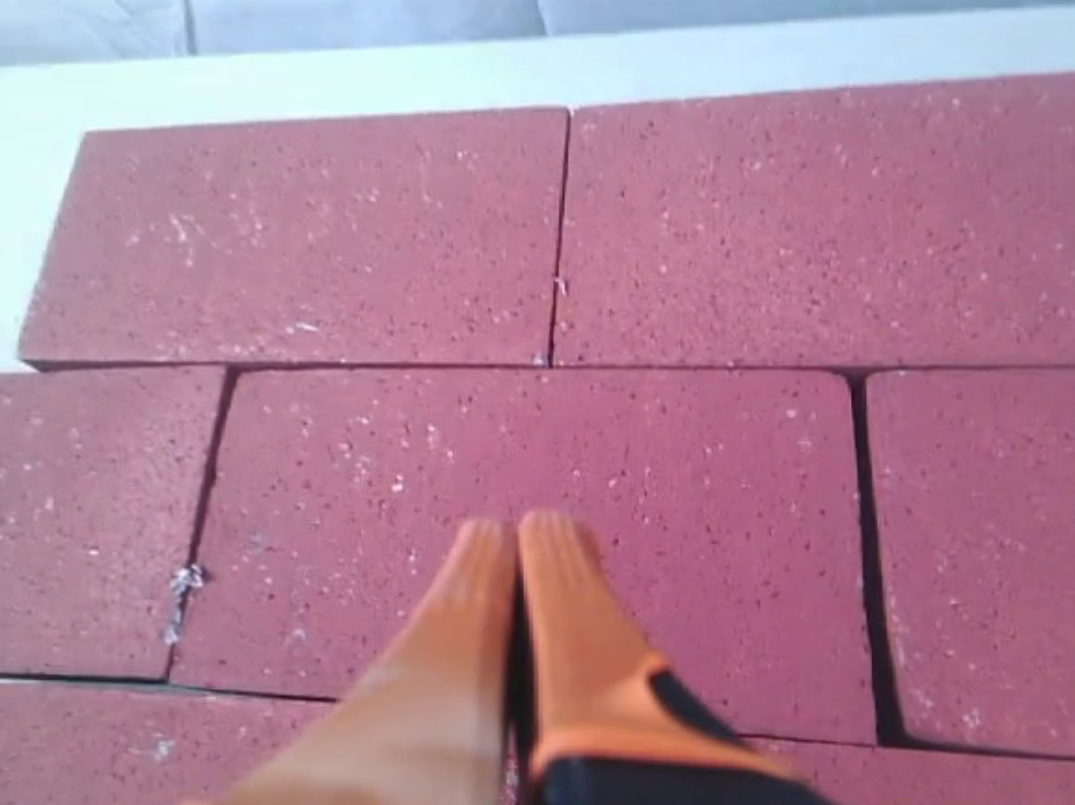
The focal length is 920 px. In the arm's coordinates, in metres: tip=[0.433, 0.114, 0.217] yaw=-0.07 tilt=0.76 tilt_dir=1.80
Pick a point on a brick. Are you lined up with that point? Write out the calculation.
Brick: at (936, 222)
Going straight down, the gripper lands at: (669, 648)
Error right in the picture ≈ 0.100 m
Error up in the picture ≈ 0.146 m
Picture right, in the arm's axes = (cos(yaw), sin(yaw)) = (cos(-0.07), sin(-0.07)) = (0.998, -0.070)
Picture up, in the arm's axes = (-sin(yaw), cos(yaw)) = (0.070, 0.998)
Move = error right × picture right + error up × picture up = 0.100 × (0.998, -0.070) + 0.146 × (0.070, 0.998) = (0.110, 0.139) m
Target = tip + move = (0.433, 0.114) + (0.110, 0.139) = (0.543, 0.253) m
Length of the move = √(0.110² + 0.139²) = 0.177 m
Lined up (within 0.02 m)? 0.177 ≥ 0.02, so no
